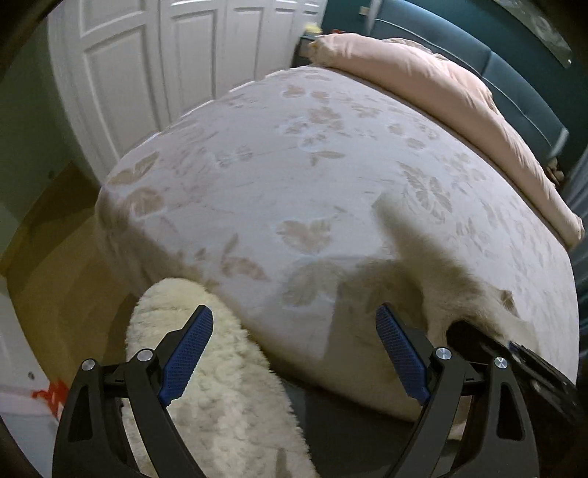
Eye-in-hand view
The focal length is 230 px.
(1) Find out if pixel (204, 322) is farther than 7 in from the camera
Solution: No
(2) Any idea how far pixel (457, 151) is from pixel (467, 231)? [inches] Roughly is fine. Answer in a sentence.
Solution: Pixel (457, 151) and pixel (467, 231) sit about 14 in from each other.
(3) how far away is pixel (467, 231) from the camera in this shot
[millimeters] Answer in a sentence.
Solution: The camera sees pixel (467, 231) at a depth of 358 mm.
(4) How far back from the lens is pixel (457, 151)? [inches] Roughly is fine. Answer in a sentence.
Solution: The range from the camera to pixel (457, 151) is 21 in.
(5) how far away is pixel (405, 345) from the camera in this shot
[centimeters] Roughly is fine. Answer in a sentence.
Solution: The estimated depth of pixel (405, 345) from the camera is 7 cm.
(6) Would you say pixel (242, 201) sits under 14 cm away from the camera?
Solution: No
